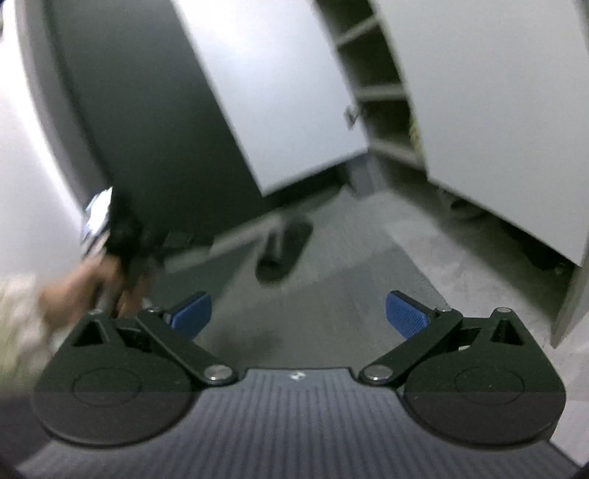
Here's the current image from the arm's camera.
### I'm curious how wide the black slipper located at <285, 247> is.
Roughly 105 millimetres.

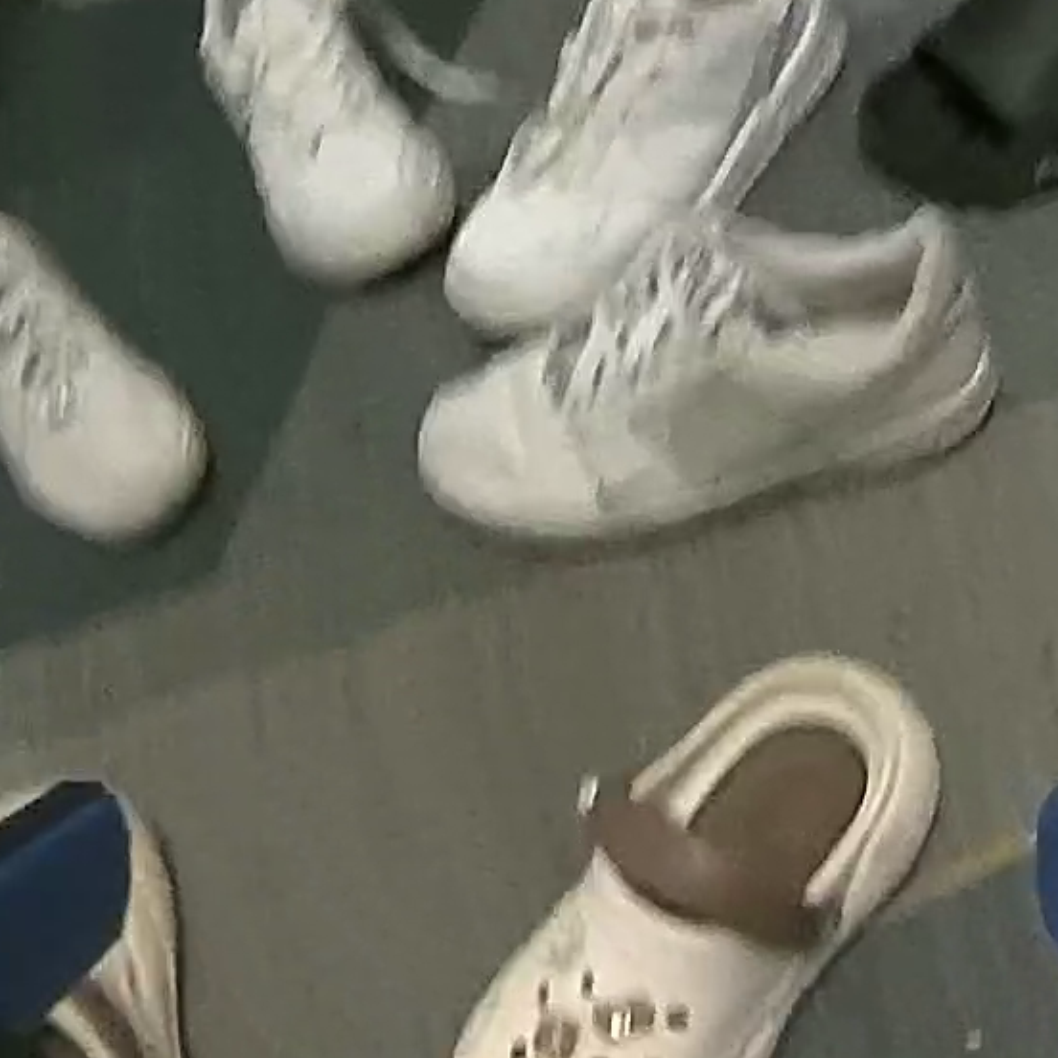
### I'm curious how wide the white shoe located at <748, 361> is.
Roughly 124 millimetres.

